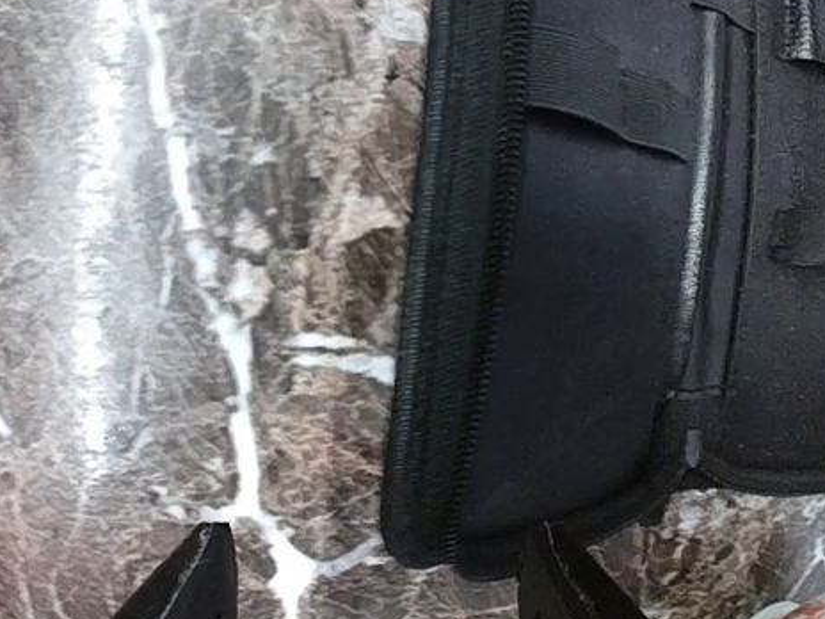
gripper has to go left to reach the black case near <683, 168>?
No
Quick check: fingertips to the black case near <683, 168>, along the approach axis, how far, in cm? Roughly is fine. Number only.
8
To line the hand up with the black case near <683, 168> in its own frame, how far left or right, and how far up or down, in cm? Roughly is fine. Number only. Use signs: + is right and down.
[8, -4]
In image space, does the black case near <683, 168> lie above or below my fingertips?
Above
